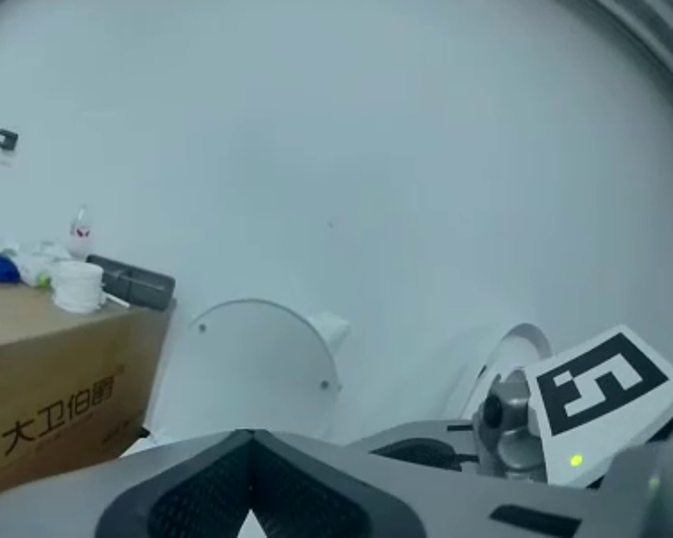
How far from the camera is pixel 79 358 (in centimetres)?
38.1

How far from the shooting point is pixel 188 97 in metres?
0.772

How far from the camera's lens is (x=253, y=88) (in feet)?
2.582

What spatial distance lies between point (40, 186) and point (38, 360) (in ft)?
3.506

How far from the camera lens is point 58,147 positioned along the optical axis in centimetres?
73.1

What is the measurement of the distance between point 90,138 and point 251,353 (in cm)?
110.1

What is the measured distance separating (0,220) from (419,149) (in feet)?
6.370

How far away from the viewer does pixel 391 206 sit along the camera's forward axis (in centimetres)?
82.1

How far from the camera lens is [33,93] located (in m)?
0.708

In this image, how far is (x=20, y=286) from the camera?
0.358 m

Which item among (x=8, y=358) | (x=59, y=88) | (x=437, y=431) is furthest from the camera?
(x=59, y=88)

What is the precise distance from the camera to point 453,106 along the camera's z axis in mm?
833

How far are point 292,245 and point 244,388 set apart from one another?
0.443m

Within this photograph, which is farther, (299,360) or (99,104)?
(99,104)

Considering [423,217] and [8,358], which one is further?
[423,217]

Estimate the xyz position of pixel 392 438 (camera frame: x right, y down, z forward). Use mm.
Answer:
(45, 114, 171)

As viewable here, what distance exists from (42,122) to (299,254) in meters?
1.426

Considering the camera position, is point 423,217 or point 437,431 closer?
point 437,431

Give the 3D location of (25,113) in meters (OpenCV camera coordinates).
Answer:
(-1.500, -0.913, 0.707)

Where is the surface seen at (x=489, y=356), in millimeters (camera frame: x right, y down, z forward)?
(465, 245, 782)

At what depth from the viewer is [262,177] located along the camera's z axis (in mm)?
791

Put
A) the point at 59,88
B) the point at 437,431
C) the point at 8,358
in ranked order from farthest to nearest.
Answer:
the point at 59,88 > the point at 8,358 > the point at 437,431
